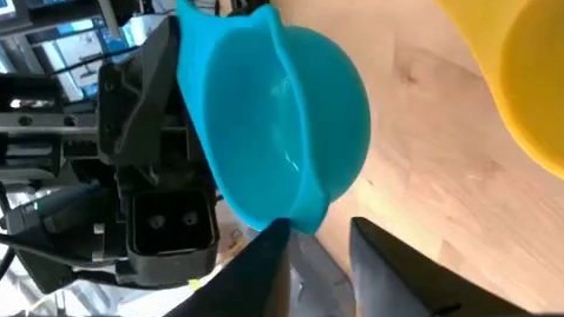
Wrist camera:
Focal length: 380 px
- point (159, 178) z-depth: 219 millimetres
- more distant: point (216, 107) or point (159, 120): Point (159, 120)
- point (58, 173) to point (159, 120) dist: 76 millimetres
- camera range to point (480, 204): 250 millimetres
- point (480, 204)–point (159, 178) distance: 206 millimetres
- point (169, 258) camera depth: 208 millimetres
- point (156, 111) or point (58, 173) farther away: Point (58, 173)
